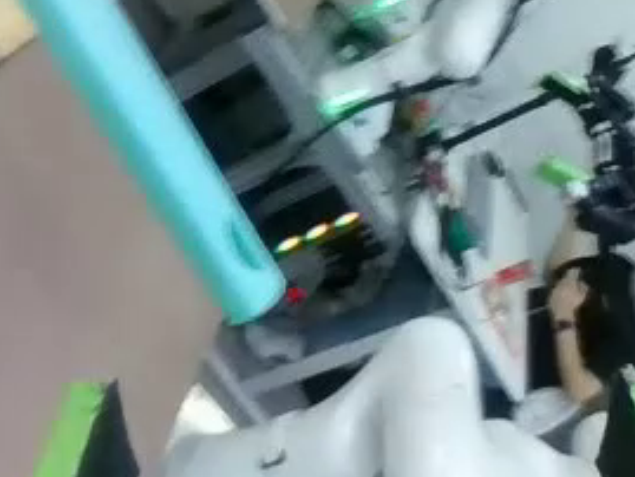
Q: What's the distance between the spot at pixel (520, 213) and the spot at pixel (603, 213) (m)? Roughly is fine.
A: 2.53 metres
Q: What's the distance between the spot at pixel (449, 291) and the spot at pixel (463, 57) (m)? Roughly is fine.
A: 0.61 metres
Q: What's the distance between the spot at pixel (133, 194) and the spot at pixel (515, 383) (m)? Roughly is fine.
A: 1.75 metres
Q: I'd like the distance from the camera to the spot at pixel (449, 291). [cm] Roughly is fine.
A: 219 centimetres
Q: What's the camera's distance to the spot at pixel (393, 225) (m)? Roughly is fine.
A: 2.20 metres
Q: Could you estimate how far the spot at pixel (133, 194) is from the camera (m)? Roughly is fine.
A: 0.98 metres
